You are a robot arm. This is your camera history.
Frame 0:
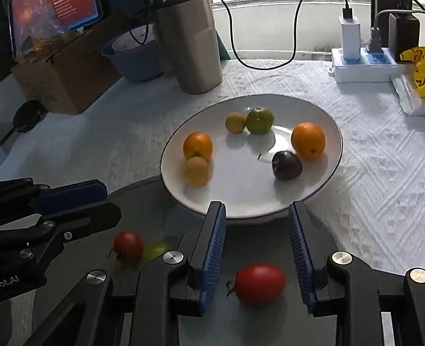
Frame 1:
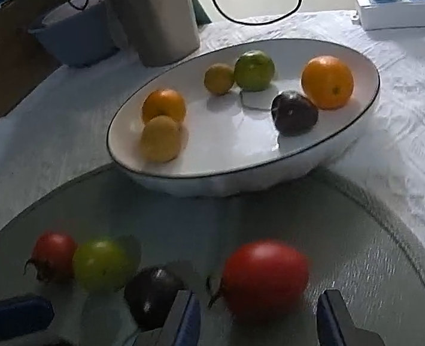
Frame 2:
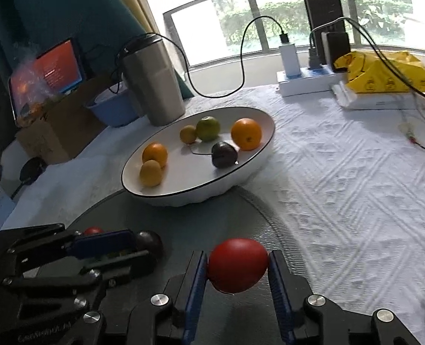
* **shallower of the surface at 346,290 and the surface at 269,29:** surface at 346,290
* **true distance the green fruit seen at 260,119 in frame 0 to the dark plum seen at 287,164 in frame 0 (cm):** 7.5
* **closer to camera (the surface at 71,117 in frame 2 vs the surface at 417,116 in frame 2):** surface at 417,116 in frame 2
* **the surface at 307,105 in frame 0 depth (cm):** 26.7
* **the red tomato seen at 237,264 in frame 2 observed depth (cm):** 10.8
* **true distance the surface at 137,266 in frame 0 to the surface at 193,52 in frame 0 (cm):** 28.9
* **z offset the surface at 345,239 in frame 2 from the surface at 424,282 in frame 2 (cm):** 5.2
